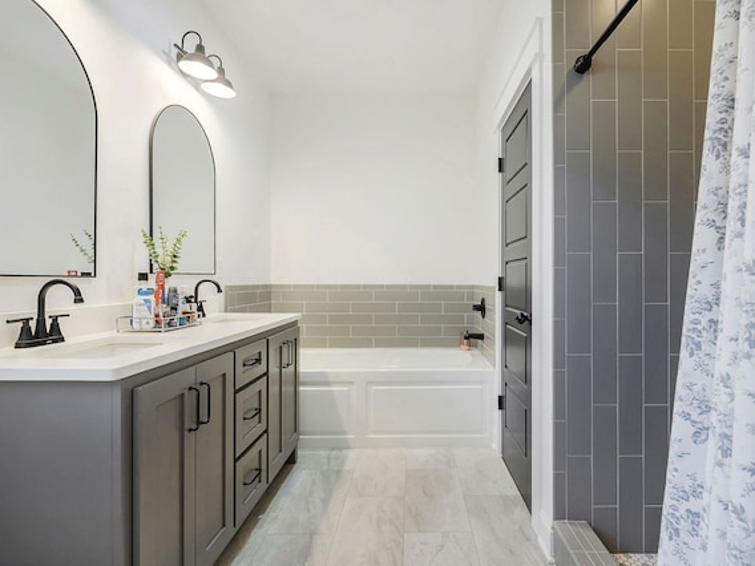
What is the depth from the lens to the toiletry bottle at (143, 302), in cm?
171.6
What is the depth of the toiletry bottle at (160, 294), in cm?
176.9
